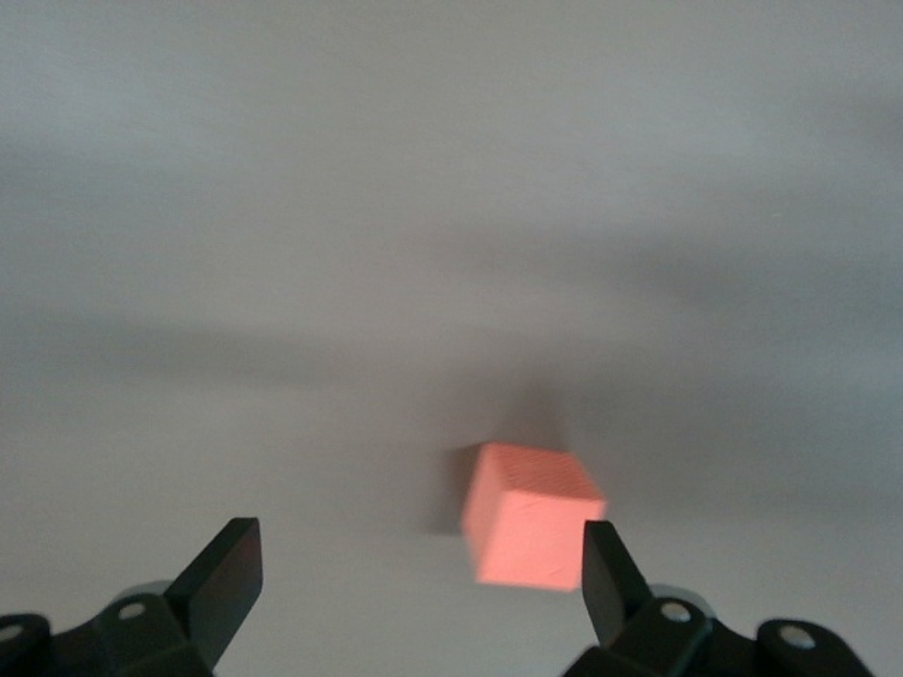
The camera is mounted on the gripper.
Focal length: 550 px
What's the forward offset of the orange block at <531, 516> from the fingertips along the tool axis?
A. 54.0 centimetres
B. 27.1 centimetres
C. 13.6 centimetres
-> C
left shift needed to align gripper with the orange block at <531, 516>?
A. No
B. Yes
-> A
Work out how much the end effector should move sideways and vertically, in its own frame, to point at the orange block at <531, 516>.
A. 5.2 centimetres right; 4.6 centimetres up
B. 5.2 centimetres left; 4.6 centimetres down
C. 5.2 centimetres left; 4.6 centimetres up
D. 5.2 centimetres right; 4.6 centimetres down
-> D
